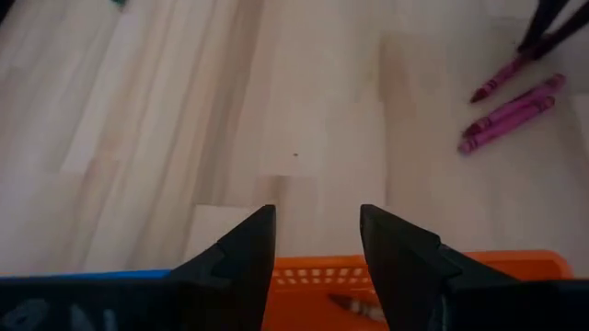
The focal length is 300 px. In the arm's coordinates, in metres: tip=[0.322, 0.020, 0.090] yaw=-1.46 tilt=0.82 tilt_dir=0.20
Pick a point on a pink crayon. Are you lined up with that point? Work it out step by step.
Pink crayon: pixel (538, 106)
Where the gripper would land, going straight down: (326, 261)
Error right in the picture ≈ 0.163 m
Error up in the picture ≈ 0.108 m
Picture right, in the arm's axes = (cos(yaw), sin(yaw)) = (cos(-1.46), sin(-1.46)) = (0.111, -0.994)
Picture up, in the arm's axes = (-sin(yaw), cos(yaw)) = (0.994, 0.111)
Move = error right × picture right + error up × picture up = 0.163 × (0.111, -0.994) + 0.108 × (0.994, 0.111) = (0.125, -0.150) m
Target = tip + move = (0.322, 0.020) + (0.125, -0.150) = (0.447, -0.130) m
Distance to move = √(0.125² + (-0.150)²) = 0.195 m
Lined up (within 0.02 m)? 0.195 ≥ 0.02, so no
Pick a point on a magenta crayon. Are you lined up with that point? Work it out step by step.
Magenta crayon: pixel (553, 84)
Where the gripper would land, going straight down: (326, 261)
Error right in the picture ≈ 0.179 m
Error up in the picture ≈ 0.126 m
Picture right, in the arm's axes = (cos(yaw), sin(yaw)) = (cos(-1.46), sin(-1.46)) = (0.111, -0.994)
Picture up, in the arm's axes = (-sin(yaw), cos(yaw)) = (0.994, 0.111)
Move = error right × picture right + error up × picture up = 0.179 × (0.111, -0.994) + 0.126 × (0.994, 0.111) = (0.145, -0.164) m
Target = tip + move = (0.322, 0.020) + (0.145, -0.164) = (0.467, -0.144) m
Distance to move = √(0.145² + (-0.164)²) = 0.219 m
Lined up (within 0.02 m)? 0.219 ≥ 0.02, so no
